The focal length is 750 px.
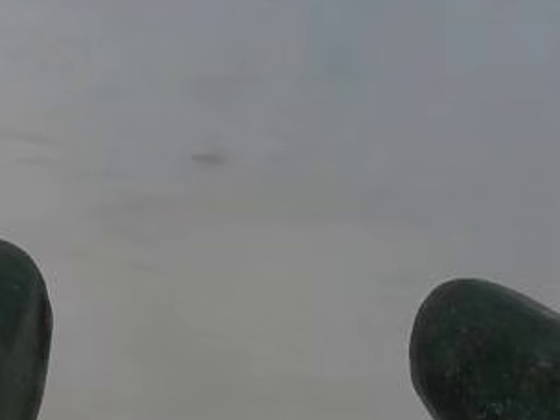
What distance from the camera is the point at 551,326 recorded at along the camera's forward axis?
0.086 metres

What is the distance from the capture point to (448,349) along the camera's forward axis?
0.098 m

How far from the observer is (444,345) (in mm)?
99

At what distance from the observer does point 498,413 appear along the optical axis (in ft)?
0.278

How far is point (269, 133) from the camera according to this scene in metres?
0.543

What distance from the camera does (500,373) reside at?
0.086 metres
